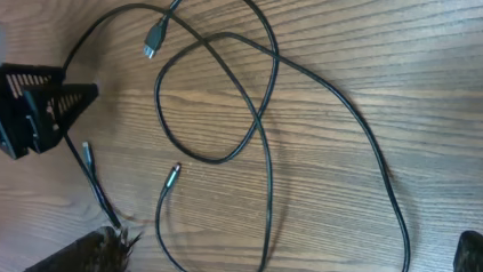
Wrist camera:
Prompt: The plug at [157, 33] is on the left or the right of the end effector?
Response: left

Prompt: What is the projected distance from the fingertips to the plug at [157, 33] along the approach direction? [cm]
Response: 32.7

